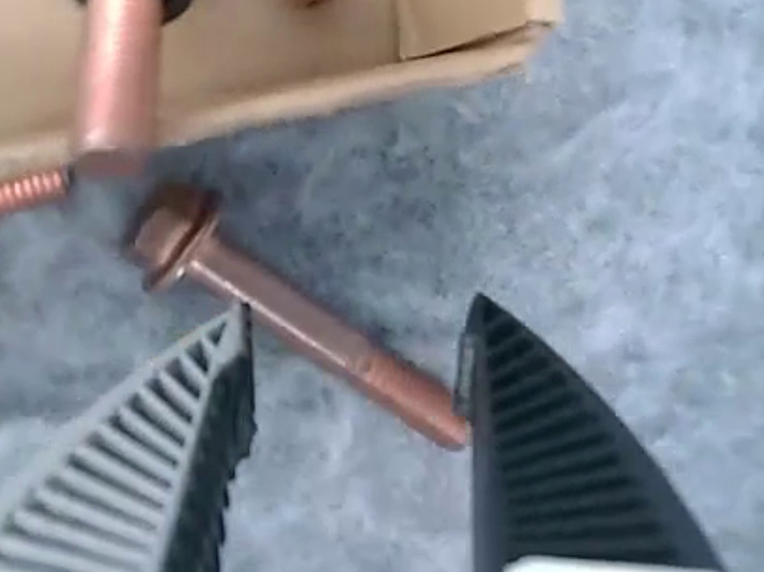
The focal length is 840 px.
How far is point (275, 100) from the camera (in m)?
0.110
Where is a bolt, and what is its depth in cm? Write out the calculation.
Position in the image: (310, 334)
Opposite edges: (145, 210), (416, 431)
Size in the image = sqrt((416 - 145)^2 + (431 - 210)^2) = 350 px
True size: about 6.5 cm
Distance from the camera = focal length * true size / size in the image = 840 * 6.5 / 350 = 15.6 cm
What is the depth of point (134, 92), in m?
0.100
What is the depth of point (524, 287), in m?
0.167
